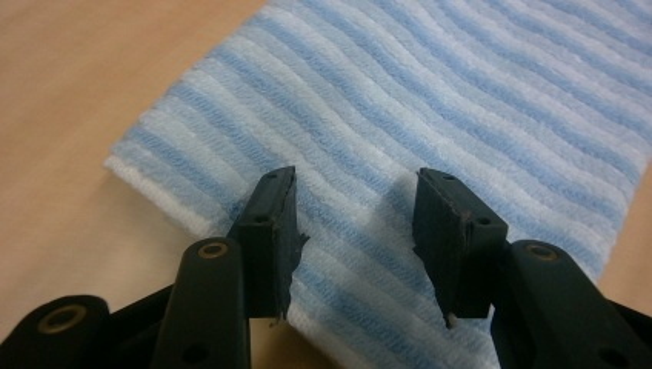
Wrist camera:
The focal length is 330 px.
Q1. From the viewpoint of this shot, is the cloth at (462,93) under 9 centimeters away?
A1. no

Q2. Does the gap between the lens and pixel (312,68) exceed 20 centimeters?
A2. no

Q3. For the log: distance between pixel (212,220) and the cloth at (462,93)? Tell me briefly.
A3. ~12.2 centimeters

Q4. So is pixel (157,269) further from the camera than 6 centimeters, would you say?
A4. yes

